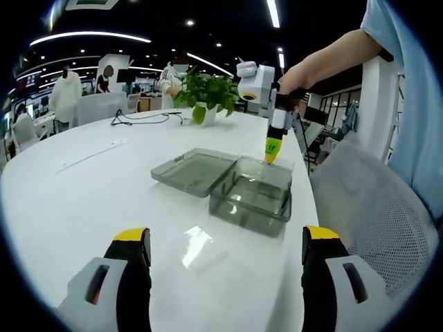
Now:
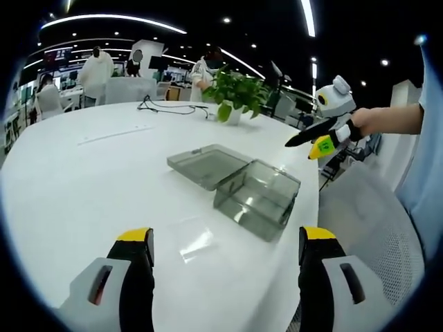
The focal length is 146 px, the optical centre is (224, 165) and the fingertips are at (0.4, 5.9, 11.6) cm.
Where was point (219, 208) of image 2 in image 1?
[215, 214]
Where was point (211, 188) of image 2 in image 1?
[203, 194]
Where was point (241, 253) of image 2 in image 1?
[249, 255]
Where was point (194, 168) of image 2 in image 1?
[181, 176]
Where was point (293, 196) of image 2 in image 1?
[288, 186]
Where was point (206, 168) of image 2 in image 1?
[193, 174]
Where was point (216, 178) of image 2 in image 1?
[206, 183]
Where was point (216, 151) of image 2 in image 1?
[198, 155]
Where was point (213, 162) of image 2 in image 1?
[199, 166]
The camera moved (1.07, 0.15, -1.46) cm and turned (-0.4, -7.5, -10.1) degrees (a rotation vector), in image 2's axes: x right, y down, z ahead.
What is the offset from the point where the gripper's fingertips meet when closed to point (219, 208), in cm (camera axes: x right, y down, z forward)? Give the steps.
Same point in image 1: (215, 214)
Lens distortion: small
Without the rotation = (215, 214) rotated by (0.4, 7.5, 10.1) degrees = (226, 212)
Shift in x = 226 - 219 = 7 px, too small to triangulate
Estimated depth ≈ 23.0 cm
Right of the camera ≈ -0.9 cm
Down from the camera ≈ 7.1 cm
From the fingertips = (right, down, depth) - fingertips = (-0.9, 7.1, 23.0) - (0.4, 5.9, 11.6) = (-1.3, 1.2, 11.4) cm
Would closing now pinch that exact spot? no
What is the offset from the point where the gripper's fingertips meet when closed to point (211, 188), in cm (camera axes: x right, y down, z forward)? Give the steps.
Same point in image 1: (203, 194)
Lens distortion: small
Without the rotation = (203, 194) rotated by (0.4, 7.5, 10.1) degrees = (218, 190)
Shift in x = 218 - 211 = 7 px, too small to triangulate
Estimated depth ≈ 22.4 cm
Right of the camera = (x - centre x) · depth / focal length = (211 - 224) · 22.4 / 146 = -2.0 cm
Down from the camera = (y - centre y) · depth / focal length = (188 - 165) · 22.4 / 146 = 3.5 cm
From the fingertips = (right, down, depth) - fingertips = (-2.0, 3.5, 22.4) - (0.4, 5.9, 11.6) = (-2.4, -2.4, 10.8) cm
Would closing now pinch that exact spot? no
